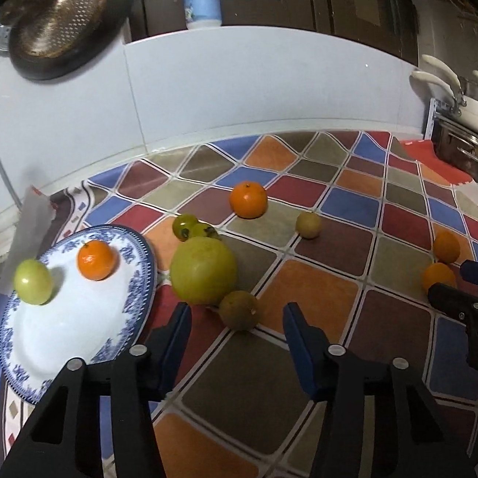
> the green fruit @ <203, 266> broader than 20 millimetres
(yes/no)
yes
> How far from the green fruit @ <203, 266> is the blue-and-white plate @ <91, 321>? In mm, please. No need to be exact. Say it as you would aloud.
one hundred seventeen millimetres
